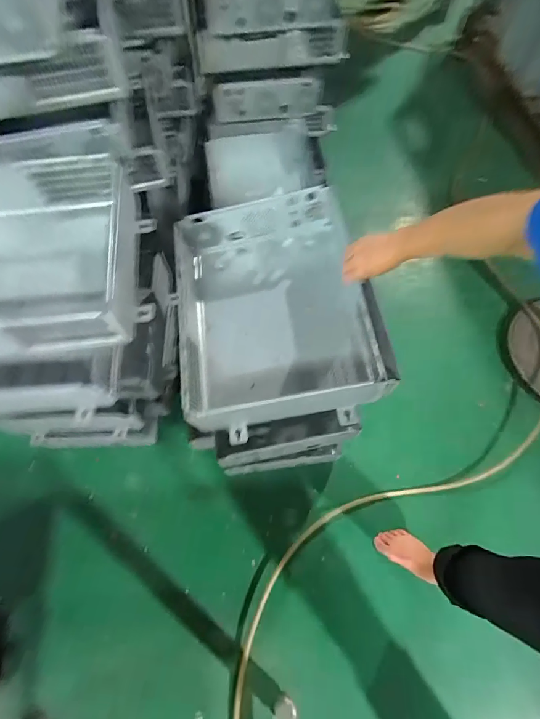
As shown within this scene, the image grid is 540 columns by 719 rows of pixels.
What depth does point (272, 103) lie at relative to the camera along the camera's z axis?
1111mm

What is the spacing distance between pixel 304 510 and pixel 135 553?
47.8 centimetres

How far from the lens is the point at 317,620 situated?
959 millimetres

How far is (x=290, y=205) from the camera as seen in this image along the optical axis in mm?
765

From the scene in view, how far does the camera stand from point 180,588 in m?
0.99

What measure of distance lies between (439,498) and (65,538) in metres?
1.02

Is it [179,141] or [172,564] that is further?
[179,141]

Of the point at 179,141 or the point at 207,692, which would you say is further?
the point at 179,141

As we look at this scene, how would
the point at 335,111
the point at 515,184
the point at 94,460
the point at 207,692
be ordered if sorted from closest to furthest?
the point at 207,692 < the point at 94,460 < the point at 335,111 < the point at 515,184

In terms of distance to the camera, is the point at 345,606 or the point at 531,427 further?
the point at 531,427

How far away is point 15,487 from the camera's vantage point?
970mm

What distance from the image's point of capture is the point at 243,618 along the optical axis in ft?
3.10

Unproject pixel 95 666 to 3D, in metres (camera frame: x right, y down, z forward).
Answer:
(-0.412, 0.725, 0.885)

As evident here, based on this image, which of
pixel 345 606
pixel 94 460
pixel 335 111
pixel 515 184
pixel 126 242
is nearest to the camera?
pixel 126 242

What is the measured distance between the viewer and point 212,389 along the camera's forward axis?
70.7cm

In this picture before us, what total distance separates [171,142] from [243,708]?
150.2 cm

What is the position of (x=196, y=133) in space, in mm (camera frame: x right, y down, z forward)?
(-234, -724, 1200)

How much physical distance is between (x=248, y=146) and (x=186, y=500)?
1.05 m

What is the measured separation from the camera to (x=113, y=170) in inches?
25.71

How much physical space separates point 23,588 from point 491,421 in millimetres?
1347

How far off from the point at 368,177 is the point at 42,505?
1601 millimetres

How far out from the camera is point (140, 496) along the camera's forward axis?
1093 mm

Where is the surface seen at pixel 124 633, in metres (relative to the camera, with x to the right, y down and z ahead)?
(-0.361, 0.678, 0.928)
